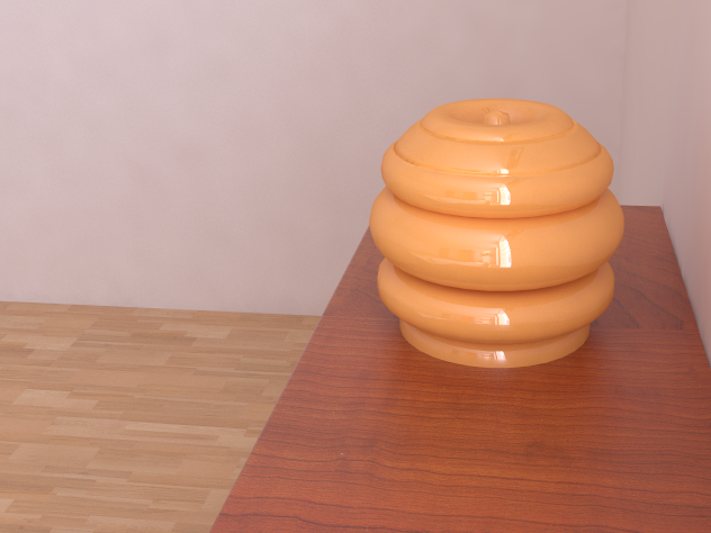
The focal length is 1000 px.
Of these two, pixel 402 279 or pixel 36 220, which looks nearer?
pixel 402 279

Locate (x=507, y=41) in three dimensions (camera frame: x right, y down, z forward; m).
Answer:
(0.35, -0.52, 2.25)

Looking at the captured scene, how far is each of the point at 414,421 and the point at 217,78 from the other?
1.66 metres

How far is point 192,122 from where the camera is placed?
97.1 inches

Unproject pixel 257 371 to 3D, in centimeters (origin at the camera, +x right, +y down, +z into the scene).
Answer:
(-23, 24, 233)

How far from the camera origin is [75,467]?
6.54ft

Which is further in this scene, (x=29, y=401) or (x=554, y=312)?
(x=29, y=401)

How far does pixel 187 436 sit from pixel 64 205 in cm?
85

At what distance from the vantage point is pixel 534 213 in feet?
3.02

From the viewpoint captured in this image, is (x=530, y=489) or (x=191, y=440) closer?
(x=530, y=489)

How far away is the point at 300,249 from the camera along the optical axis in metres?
2.54

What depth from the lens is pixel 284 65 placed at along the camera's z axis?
237cm

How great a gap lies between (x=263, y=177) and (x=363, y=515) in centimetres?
177

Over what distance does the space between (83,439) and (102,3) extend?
103 centimetres

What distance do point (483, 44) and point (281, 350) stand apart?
869 mm

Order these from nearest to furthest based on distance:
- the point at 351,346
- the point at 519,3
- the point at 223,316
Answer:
1. the point at 351,346
2. the point at 519,3
3. the point at 223,316

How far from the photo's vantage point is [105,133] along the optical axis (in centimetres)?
252

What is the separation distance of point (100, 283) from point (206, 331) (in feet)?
1.16

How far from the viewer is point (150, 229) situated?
260cm

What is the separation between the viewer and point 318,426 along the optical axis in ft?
2.97

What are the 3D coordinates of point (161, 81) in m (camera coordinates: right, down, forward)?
(-0.47, -0.45, 2.44)

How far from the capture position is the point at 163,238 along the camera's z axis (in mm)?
2602

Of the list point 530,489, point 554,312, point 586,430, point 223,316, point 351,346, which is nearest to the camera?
point 530,489
